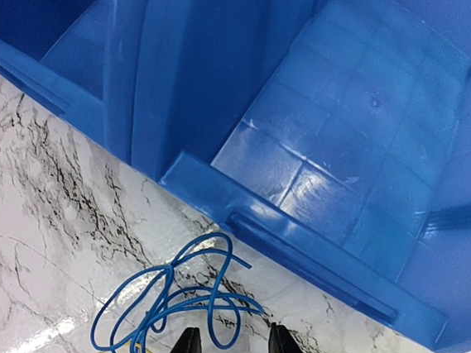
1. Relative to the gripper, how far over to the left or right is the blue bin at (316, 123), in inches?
1.8 in to the right
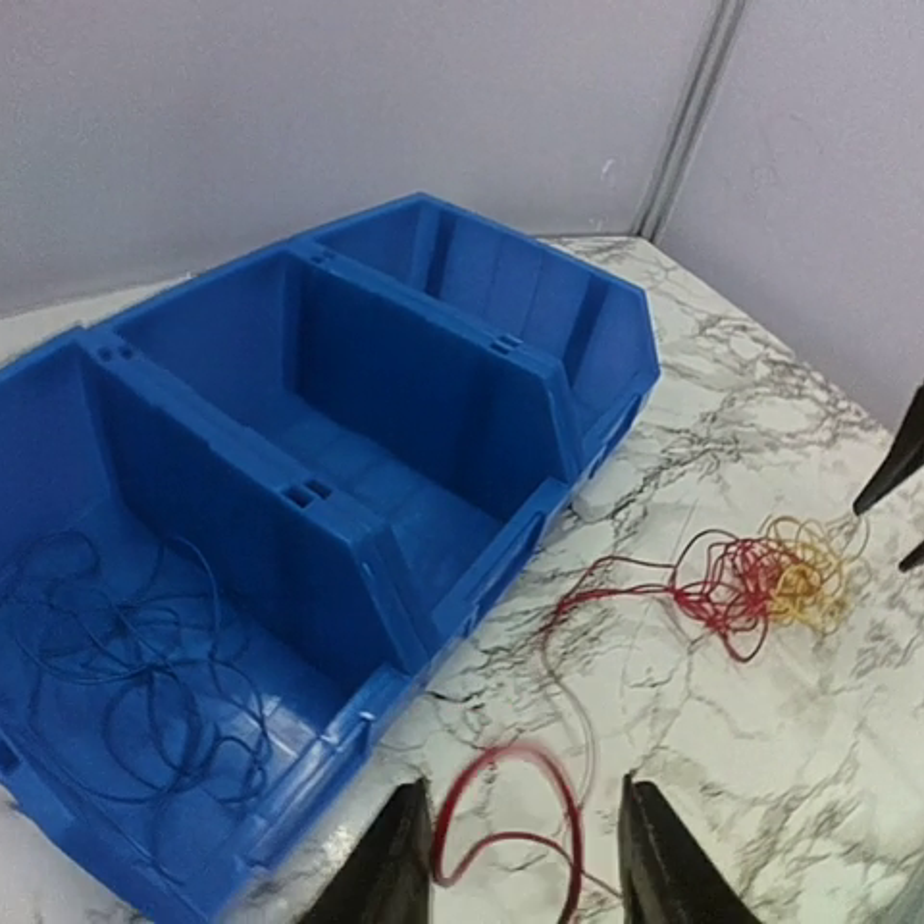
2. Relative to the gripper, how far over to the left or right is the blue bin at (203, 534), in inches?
6.1 in to the left
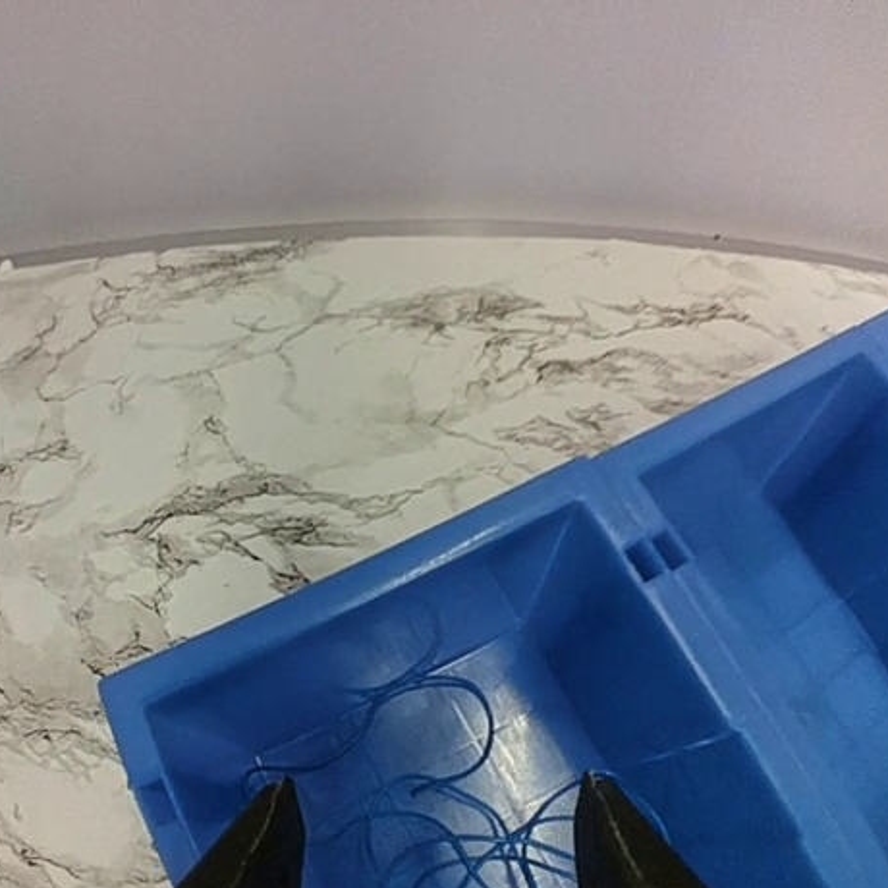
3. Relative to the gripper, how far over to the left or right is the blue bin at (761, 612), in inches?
6.1 in to the right
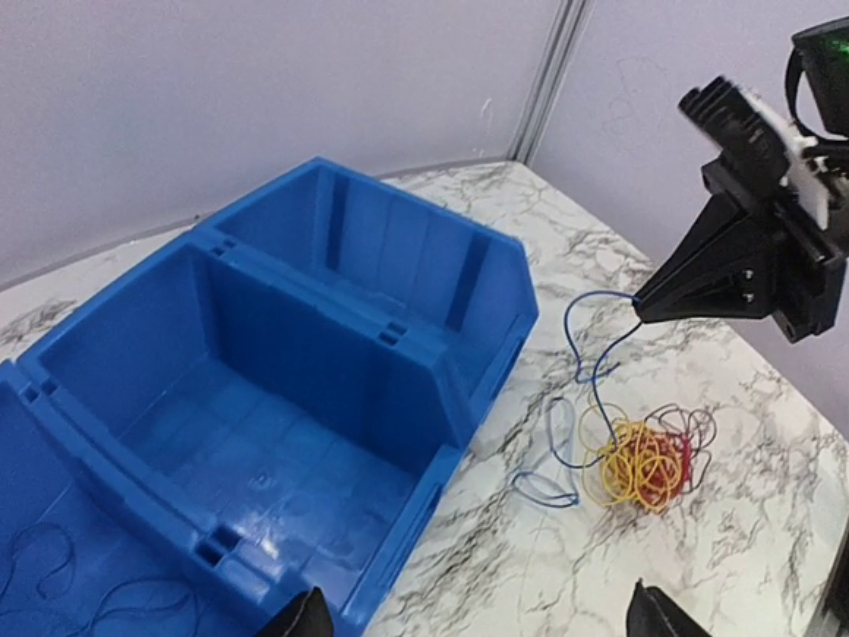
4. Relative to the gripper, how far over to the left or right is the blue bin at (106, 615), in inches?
8.8 in to the left
